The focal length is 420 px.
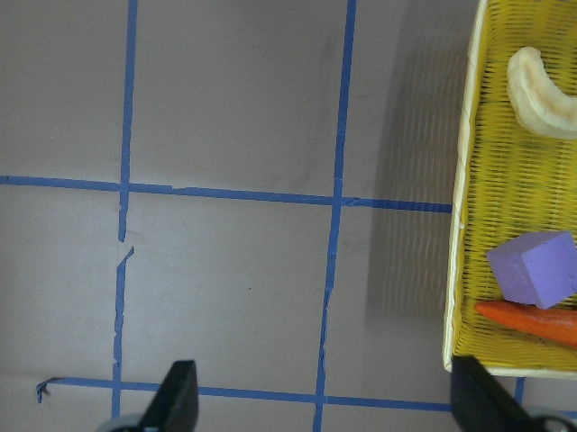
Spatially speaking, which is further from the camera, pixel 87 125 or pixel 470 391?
pixel 87 125

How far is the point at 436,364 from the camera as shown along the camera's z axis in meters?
0.490

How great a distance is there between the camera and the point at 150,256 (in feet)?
1.586

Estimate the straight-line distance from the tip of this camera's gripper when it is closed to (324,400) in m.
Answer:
0.371

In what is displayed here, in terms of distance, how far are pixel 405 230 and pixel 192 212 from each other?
0.244 metres

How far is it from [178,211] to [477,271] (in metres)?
0.345

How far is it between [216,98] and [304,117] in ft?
0.328

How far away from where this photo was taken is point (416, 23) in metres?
0.459

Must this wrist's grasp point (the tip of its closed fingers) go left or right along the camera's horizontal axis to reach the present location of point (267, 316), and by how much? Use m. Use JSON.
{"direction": "left", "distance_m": 0.038}

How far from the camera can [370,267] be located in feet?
1.580

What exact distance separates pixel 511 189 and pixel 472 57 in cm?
15.7

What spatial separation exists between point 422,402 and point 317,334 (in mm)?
149

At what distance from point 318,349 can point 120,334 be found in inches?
9.19

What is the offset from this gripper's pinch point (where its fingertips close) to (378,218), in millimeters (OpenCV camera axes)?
(89, -57, 317)

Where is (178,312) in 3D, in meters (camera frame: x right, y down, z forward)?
(-0.130, 0.111, 0.488)

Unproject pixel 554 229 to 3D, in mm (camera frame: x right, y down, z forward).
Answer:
(298, 13, 468)

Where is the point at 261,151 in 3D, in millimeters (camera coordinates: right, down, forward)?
(-32, -74, 472)

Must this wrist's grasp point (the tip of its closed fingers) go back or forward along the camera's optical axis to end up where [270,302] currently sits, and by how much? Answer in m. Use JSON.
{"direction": "forward", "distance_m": 0.326}

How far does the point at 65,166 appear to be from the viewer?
0.476 m

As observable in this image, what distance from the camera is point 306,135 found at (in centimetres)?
47.0

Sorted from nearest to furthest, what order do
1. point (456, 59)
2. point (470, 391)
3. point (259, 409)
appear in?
point (470, 391) < point (456, 59) < point (259, 409)

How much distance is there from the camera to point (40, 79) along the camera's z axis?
0.468 meters

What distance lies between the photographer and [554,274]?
0.406m

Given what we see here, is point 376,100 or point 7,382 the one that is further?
point 7,382

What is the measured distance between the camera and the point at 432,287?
0.483m

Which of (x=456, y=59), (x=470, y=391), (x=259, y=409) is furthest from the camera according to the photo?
(x=259, y=409)
